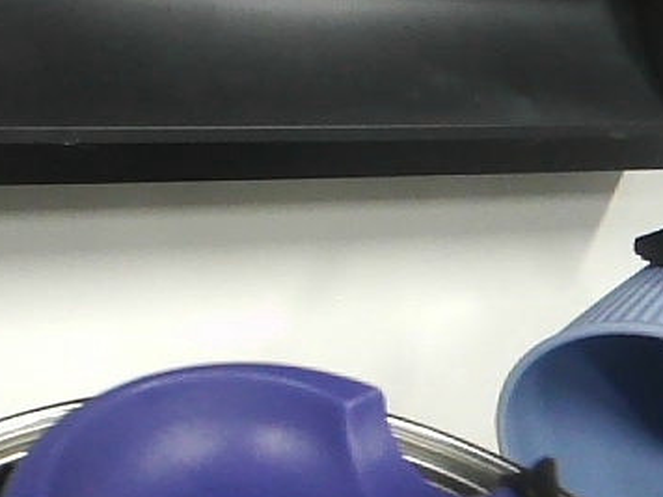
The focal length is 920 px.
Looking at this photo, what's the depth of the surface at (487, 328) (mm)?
519 mm.
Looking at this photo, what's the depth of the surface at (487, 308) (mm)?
517 mm.
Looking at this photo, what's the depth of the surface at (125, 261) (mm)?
430 mm.
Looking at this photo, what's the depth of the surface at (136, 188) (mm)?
425 mm.
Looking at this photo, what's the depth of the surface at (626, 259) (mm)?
547 mm.
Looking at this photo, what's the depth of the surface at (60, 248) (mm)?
417 mm.
